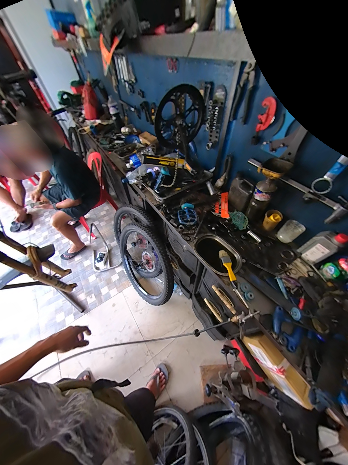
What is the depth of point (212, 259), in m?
0.667
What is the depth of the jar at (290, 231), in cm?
69.8
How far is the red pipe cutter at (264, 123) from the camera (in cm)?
58.7
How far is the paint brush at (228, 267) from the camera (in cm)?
62.6
